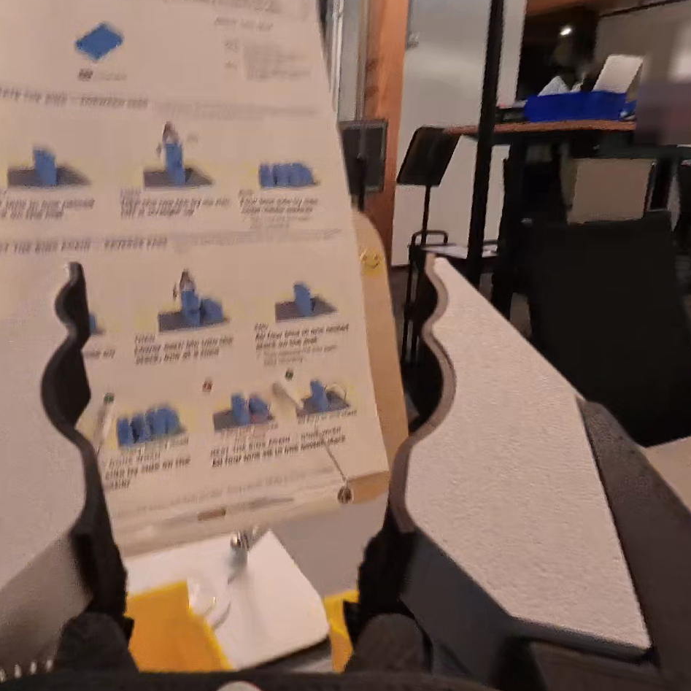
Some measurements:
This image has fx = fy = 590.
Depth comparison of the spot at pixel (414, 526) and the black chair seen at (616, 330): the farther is the black chair seen at (616, 330).
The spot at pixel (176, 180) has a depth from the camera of 398 mm.
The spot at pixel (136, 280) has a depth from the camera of 379 mm.
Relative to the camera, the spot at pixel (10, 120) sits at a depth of 337 mm.
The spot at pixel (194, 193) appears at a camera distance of 405 mm.
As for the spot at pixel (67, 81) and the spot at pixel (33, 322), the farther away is the spot at pixel (67, 81).
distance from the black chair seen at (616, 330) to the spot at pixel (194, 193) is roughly 943 mm
